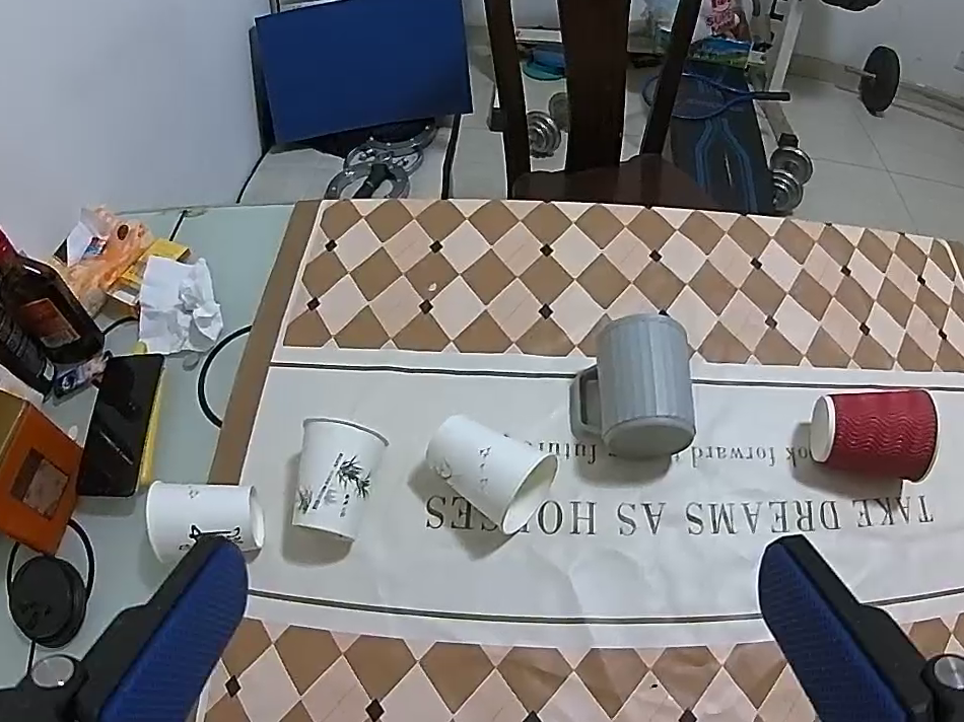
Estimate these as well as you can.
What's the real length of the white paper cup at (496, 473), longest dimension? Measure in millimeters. 108 millimeters
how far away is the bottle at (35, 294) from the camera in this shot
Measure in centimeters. 50.0 centimeters
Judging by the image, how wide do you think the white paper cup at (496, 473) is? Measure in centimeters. 5.8 centimeters
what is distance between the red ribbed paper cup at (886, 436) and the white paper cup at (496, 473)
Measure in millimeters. 338 millimeters
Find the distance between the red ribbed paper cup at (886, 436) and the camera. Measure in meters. 0.463 meters
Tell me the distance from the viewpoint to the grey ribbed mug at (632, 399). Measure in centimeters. 48.1 centimeters
